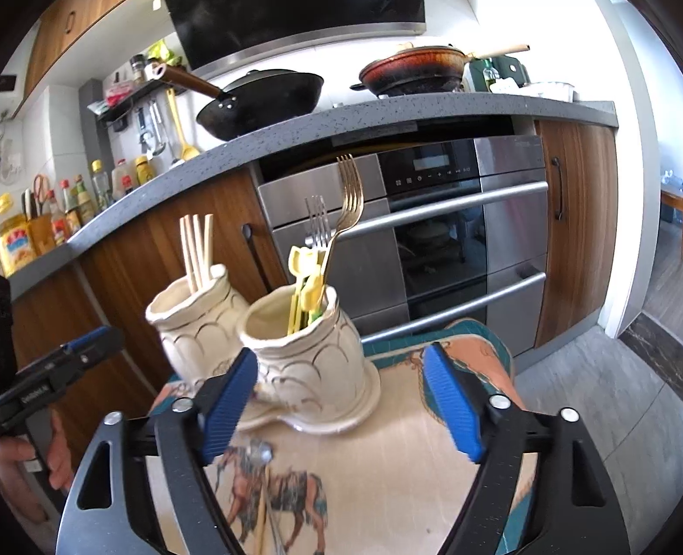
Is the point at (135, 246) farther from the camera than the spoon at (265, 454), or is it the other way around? the point at (135, 246)
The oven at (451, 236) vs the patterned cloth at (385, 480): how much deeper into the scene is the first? roughly 0.314 m
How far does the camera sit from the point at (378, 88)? roughly 0.601 m
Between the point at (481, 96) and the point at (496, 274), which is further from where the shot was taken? the point at (496, 274)
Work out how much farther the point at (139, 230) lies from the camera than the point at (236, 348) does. roughly 0.200 m
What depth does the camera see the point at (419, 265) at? roughly 0.489 m
